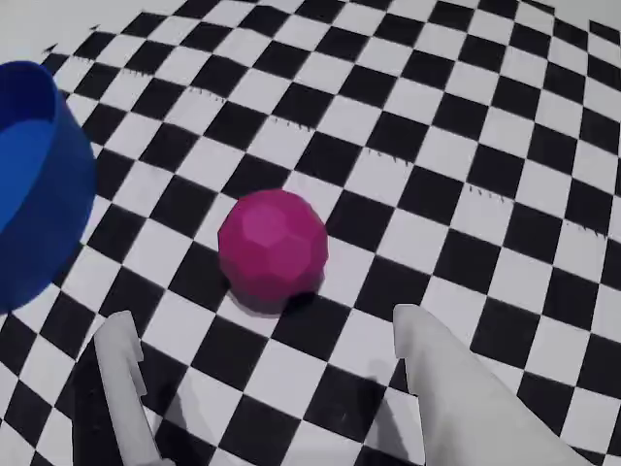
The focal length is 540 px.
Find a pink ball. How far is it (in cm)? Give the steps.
Position in the image: (273, 249)
Edge pixels: (245, 196), (298, 295)
Size in the image = √((298 - 245)² + (295 - 196)²) = 112 px
Physical size ≈ 3.3 cm
Distance from the camera = focal length × physical size / size in the image = 540 × 3.3 / 112 = 15.9 cm
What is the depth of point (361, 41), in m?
0.226
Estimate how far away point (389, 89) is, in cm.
21.3
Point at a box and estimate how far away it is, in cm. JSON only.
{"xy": [40, 184], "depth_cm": 14.8}
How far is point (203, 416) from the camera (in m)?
0.153
